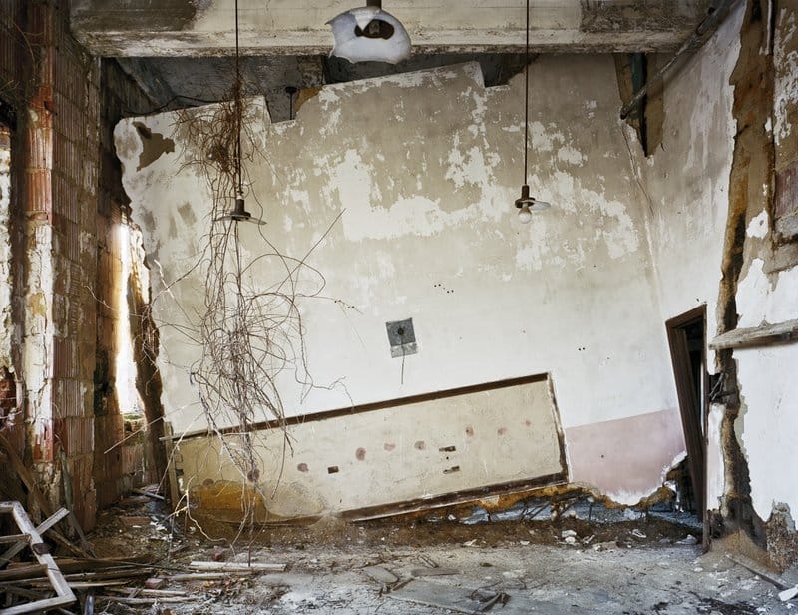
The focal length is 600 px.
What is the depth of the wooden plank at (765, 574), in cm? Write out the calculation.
Edge pixels: (726, 558), (790, 587)
Real span: about 39.6 cm
Span in the image = sqrt((790 - 726)^2 + (587 - 558)^2) = 70 px
Distance = focal length * real span / span in the image = 600 * 39.6 / 70 = 339.4 cm
